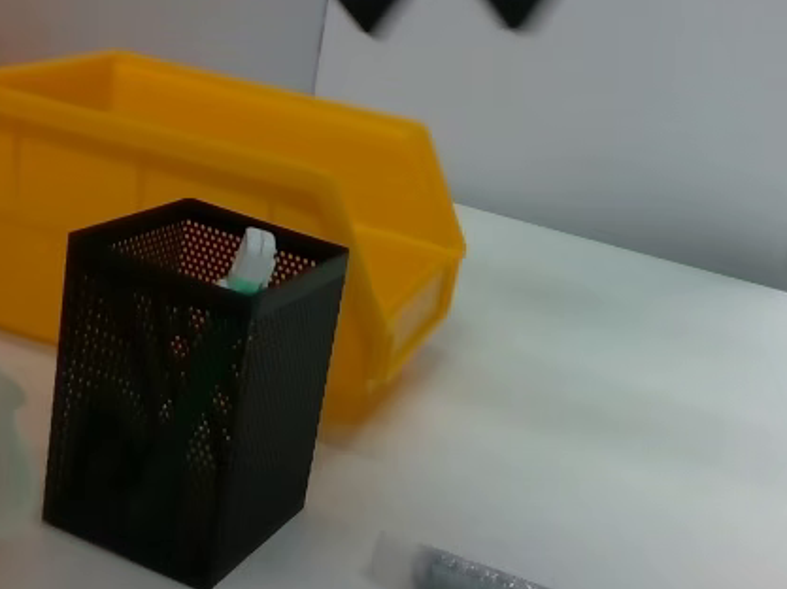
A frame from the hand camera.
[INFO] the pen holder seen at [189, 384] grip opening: 0.095m
